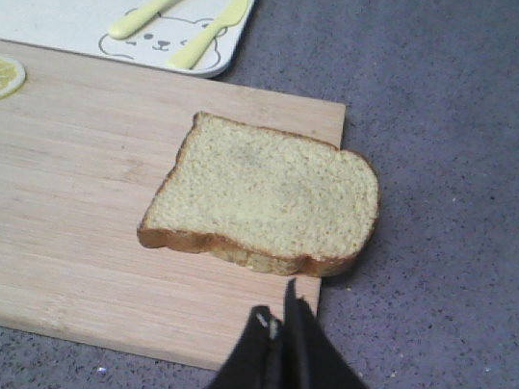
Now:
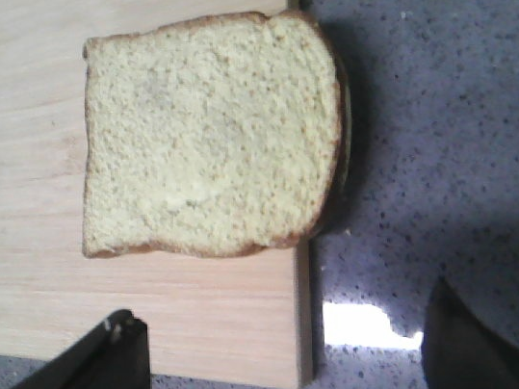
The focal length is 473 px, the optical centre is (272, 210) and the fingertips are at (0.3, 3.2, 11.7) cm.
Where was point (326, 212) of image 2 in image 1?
[358, 256]
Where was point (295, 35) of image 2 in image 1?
[355, 162]
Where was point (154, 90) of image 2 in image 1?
[247, 153]
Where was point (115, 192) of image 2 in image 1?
[190, 196]
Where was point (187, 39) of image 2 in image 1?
[281, 139]
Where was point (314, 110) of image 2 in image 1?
[362, 199]
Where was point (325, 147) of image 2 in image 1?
[367, 219]
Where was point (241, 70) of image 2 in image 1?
[317, 165]
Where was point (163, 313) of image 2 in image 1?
[185, 299]
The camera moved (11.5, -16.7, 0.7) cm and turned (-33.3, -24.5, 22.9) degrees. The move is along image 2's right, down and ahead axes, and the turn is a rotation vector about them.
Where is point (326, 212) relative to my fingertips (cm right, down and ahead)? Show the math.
Same point in image 1: (358, 256)
Lens distortion: small
With the camera's turn undone = (358, 256) rotated by (33.3, 24.5, -22.9) degrees = (586, -169)
Disparity in y = -169 - 212 = -381 px
Pixels from centre = -169 - 210 = -379 px
Depth = (focal length · move down - pixels from centre · move ahead) / disparity = (473 · (-16.7) - (-379) · 0.7) / (-381) = (-7899.1 - (-265.3)) / (-381) = -7633.8 / (-381) = 20.0 cm
Right of the camera = (x - centre x) · depth / focal length = (326 - 272) · 20.0 / 473 = 2.3 cm
Down from the camera = (y - centre y) · depth / focal length = (212 - 210) · 20.0 / 473 = 0.1 cm
Offset = (right, down, depth) - fingertips = (2.3, 0.1, 20.0) - (0.3, 3.2, 11.7) = (2.0, -3.1, 8.3) cm
Between the fingers? no
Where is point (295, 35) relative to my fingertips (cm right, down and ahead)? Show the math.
Same point in image 1: (355, 162)
Lens distortion: small
With the camera's turn undone = (355, 162) rotated by (33.3, 24.5, -22.9) degrees = (553, -334)
Disparity in y = -334 - 35 = -369 px
Pixels from centre = -334 - 210 = -544 px
Depth = (focal length · move down - pixels from centre · move ahead) / disparity = (473 · (-16.7) - (-544) · 0.7) / (-369) = (-7899.1 - (-380.8)) / (-369) = -7518.3 / (-369) = 20.4 cm
Right of the camera = (x - centre x) · depth / focal length = (295 - 272) · 20.4 / 473 = 1.0 cm
Down from the camera = (y - centre y) · depth / focal length = (35 - 210) · 20.4 / 473 = -7.5 cm
Offset = (right, down, depth) - fingertips = (1.0, -7.5, 20.4) - (0.3, 3.2, 11.7) = (0.7, -10.7, 8.7) cm
Between the fingers? no
